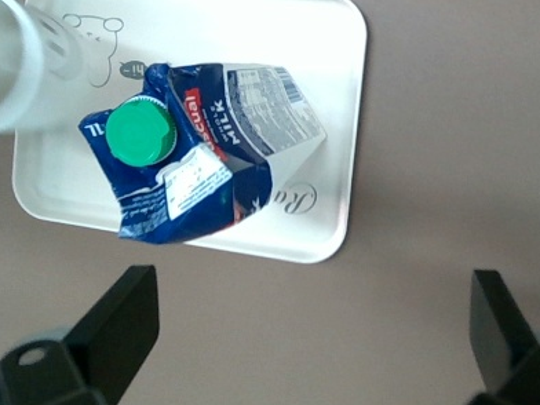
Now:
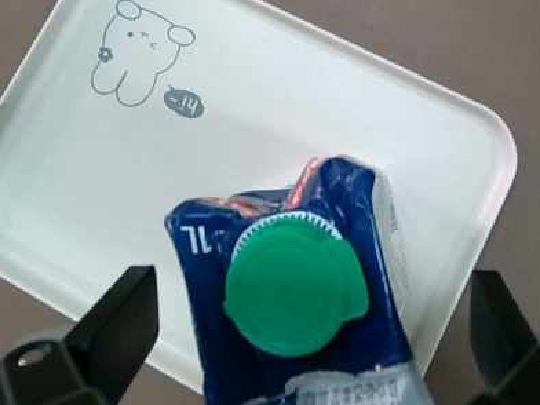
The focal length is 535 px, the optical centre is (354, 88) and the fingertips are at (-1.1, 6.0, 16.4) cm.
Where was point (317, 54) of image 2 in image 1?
out of view
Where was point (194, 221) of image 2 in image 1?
[91, 121]
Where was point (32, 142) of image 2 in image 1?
[51, 134]
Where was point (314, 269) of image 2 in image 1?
[140, 120]
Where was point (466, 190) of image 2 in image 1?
[340, 55]
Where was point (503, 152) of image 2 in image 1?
[356, 18]
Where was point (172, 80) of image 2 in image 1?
[120, 57]
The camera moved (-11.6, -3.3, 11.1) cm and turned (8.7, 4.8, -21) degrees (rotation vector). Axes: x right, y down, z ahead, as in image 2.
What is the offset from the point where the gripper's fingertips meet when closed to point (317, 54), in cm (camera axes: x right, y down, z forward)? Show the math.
In image 1: out of view, so can't triangulate
Estimated depth: about 34.3 cm
Right of the camera = (x - centre x) * depth / focal length = (317 - 354) * 34.3 / 535 = -2.4 cm
Down from the camera = (y - centre y) * depth / focal length = (54 - 88) * 34.3 / 535 = -2.2 cm
From the fingertips = (right, down, depth) - fingertips = (-2.4, -2.2, 34.3) - (-1.1, 6.0, 16.4) = (-1.3, -8.2, 17.9) cm
If I closed now, would that point be between the fingertips? no
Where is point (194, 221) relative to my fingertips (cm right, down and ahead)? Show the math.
In image 1: (91, 121)
Lens distortion: small
Without the rotation = (91, 121) rotated by (-8.7, -4.8, 21) degrees = (22, 94)
Shift in x = 22 - 194 = -172 px
Pixels from centre = 22 - 354 = -332 px
Depth = (focal length * move right - pixels from centre * move ahead) / shift = (535 * (-11.6) - (-332) * 11.1) / (-172) = (-6206 - (-3685.2)) / (-172) = -2520.8 / (-172) = 14.7 cm
Right of the camera = (x - centre x) * depth / focal length = (194 - 354) * 14.7 / 535 = -4.4 cm
Down from the camera = (y - centre y) * depth / focal length = (221 - 88) * 14.7 / 535 = 3.7 cm
From the fingertips = (right, down, depth) - fingertips = (-4.4, 3.7, 14.7) - (-1.1, 6.0, 16.4) = (-3.3, -2.3, -1.7) cm
If I closed now, would that point be between the fingertips? no
